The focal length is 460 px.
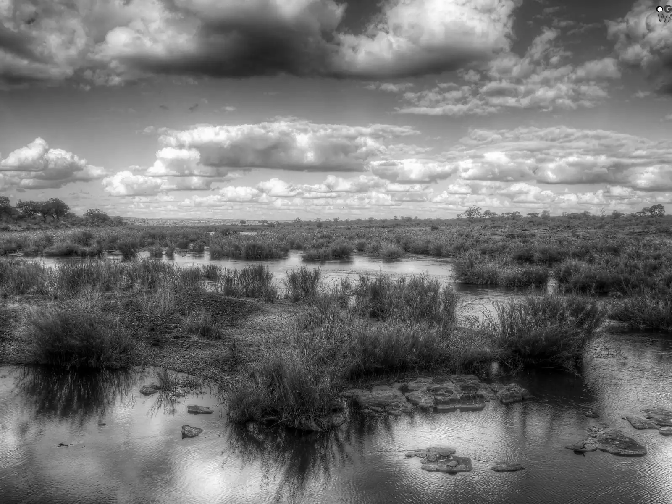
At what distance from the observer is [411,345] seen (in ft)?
24.7

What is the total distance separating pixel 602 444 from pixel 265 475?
379 cm

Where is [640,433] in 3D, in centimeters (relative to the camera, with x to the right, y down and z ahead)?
(362, 216, 554)

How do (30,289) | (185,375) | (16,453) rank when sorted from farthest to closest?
(30,289)
(185,375)
(16,453)

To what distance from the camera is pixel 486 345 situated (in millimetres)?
7914

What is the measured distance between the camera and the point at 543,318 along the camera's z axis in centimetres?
827

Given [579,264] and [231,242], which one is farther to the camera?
[231,242]

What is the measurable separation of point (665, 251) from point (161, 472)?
22392mm

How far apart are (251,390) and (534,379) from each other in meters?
4.45

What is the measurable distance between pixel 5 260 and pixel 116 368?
12742mm

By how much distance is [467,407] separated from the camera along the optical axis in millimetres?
6227

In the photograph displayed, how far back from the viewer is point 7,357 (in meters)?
7.84

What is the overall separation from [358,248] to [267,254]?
7648mm

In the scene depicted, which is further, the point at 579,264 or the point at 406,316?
the point at 579,264

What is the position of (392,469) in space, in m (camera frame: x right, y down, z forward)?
(0.58, 2.24, 4.77)

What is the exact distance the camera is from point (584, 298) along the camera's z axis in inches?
371

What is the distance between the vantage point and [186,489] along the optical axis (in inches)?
173

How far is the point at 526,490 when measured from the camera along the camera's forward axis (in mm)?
4419

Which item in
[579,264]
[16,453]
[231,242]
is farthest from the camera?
[231,242]

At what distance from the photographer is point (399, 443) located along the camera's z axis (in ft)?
17.4

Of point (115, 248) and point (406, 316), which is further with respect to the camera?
point (115, 248)

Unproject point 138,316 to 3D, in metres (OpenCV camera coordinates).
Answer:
(-4.17, 1.38, 9.72)

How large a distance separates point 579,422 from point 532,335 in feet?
6.63
